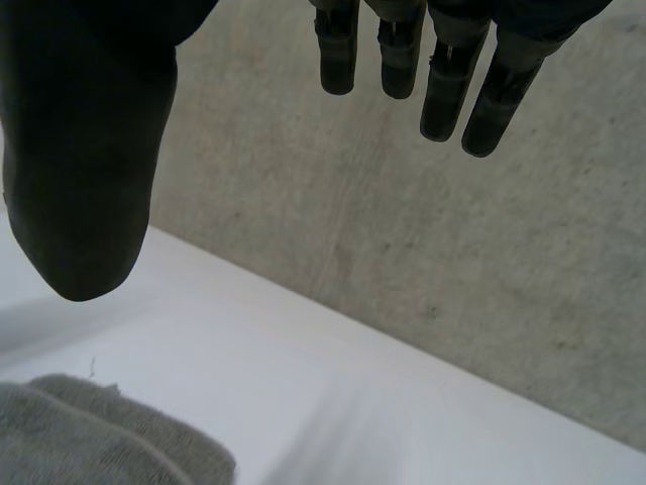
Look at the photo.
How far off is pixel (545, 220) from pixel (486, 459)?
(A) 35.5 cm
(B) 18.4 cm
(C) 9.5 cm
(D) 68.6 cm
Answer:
A
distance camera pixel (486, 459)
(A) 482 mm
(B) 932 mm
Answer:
A
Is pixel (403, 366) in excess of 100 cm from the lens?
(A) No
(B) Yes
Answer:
A
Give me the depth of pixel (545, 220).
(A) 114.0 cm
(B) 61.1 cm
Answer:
B
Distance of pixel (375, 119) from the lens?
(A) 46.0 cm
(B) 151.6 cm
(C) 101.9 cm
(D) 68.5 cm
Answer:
D
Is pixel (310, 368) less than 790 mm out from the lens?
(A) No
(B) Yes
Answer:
B
